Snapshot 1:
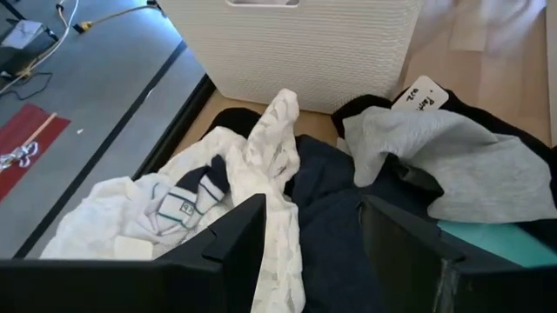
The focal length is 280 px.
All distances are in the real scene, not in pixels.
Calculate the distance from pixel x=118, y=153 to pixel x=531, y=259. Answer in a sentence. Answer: From pixel x=118, y=153 to pixel x=531, y=259 it is 1.813 metres.
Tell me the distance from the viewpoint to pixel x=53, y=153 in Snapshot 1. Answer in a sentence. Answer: The distance from the camera to pixel x=53, y=153 in Snapshot 1 comes out to 1.731 metres.
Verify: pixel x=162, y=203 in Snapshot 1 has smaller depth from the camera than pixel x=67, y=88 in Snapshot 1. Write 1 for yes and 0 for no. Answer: 1
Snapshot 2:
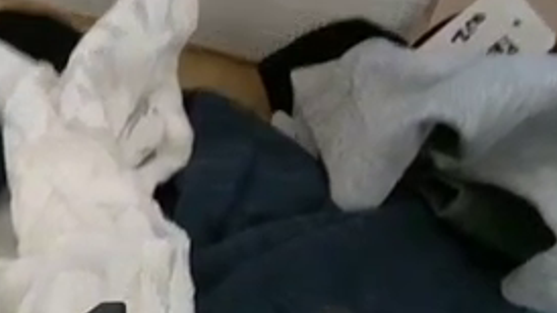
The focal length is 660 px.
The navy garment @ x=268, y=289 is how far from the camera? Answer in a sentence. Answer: The camera sees the navy garment @ x=268, y=289 at a depth of 0.178 metres.
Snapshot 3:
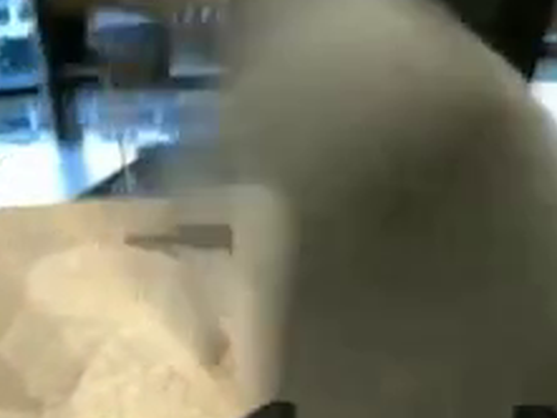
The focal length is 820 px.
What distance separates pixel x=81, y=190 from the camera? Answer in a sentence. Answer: Along the camera's viewing axis, pixel x=81, y=190 is 2.140 metres out.
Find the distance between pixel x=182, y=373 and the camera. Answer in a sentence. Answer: Seen from the camera, pixel x=182, y=373 lies at a depth of 0.457 metres.
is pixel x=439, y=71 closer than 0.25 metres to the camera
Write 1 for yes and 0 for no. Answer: 1
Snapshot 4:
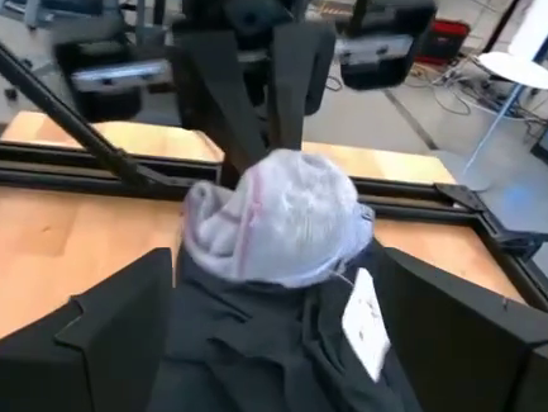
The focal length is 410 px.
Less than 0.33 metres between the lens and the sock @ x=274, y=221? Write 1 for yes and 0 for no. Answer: 1
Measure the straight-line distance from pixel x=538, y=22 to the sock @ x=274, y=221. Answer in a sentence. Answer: The distance of pixel x=538, y=22 from the sock @ x=274, y=221 is about 2.477 metres.
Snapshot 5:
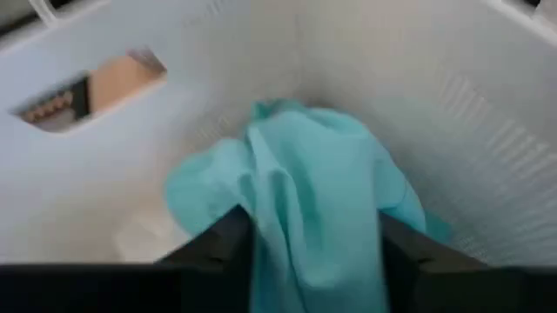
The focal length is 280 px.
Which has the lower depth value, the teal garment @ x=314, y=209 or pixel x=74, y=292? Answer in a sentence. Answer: Of the teal garment @ x=314, y=209 and pixel x=74, y=292, the one in front from the camera's view is pixel x=74, y=292.
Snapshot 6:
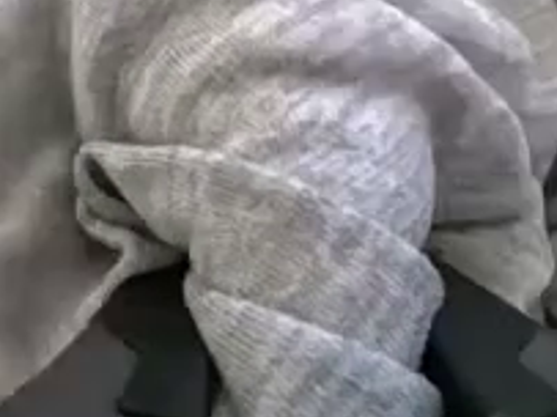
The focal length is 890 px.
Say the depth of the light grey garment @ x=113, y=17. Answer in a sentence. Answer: The estimated depth of the light grey garment @ x=113, y=17 from the camera is 0.090 metres.
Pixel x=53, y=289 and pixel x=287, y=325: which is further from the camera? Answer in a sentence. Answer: Depth comparison of pixel x=53, y=289 and pixel x=287, y=325: the farther is pixel x=53, y=289.
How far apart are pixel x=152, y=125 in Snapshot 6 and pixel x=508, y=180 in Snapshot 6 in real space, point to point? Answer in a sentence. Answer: The segment joining pixel x=152, y=125 in Snapshot 6 and pixel x=508, y=180 in Snapshot 6 has a length of 0.041 metres.
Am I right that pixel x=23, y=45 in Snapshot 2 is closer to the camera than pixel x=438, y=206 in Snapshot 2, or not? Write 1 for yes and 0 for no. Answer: 0
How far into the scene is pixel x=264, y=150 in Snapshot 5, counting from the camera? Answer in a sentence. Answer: Pixel x=264, y=150 in Snapshot 5 appears at a camera distance of 0.088 metres.
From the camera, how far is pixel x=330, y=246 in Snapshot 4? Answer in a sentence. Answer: The depth of pixel x=330, y=246 in Snapshot 4 is 0.145 metres.
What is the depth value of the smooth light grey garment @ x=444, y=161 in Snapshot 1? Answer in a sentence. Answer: The camera is separated from the smooth light grey garment @ x=444, y=161 in Snapshot 1 by 0.210 metres.
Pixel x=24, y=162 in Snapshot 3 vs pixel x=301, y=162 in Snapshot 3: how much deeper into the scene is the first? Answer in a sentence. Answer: Depth-wise, pixel x=24, y=162 in Snapshot 3 exceeds pixel x=301, y=162 in Snapshot 3 by 2.297 metres.
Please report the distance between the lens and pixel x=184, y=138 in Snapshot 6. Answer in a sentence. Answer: The scene depth at pixel x=184, y=138 in Snapshot 6 is 0.086 metres.
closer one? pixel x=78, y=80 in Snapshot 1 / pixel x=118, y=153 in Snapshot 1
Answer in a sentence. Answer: Checking pixel x=78, y=80 in Snapshot 1 against pixel x=118, y=153 in Snapshot 1, the one with less depth is pixel x=118, y=153 in Snapshot 1.
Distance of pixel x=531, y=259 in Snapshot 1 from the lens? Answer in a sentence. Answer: Along the camera's viewing axis, pixel x=531, y=259 in Snapshot 1 is 0.191 metres out.
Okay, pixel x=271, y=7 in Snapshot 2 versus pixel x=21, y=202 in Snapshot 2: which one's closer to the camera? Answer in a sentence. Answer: Of pixel x=271, y=7 in Snapshot 2 and pixel x=21, y=202 in Snapshot 2, the one in front from the camera's view is pixel x=21, y=202 in Snapshot 2.
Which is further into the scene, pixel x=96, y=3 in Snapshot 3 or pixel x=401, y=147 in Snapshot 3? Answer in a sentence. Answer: Comparing pixel x=401, y=147 in Snapshot 3 and pixel x=96, y=3 in Snapshot 3, the more distant object is pixel x=96, y=3 in Snapshot 3.
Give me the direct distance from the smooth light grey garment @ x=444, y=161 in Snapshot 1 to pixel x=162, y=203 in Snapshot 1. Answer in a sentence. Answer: Pixel x=162, y=203 in Snapshot 1 lies at a distance from the smooth light grey garment @ x=444, y=161 in Snapshot 1 of about 0.239 metres.
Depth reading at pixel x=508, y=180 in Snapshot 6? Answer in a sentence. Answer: From the lens, pixel x=508, y=180 in Snapshot 6 is about 0.102 metres away.
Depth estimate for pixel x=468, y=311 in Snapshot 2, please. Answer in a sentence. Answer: The picture puts pixel x=468, y=311 in Snapshot 2 at a depth of 0.197 metres.
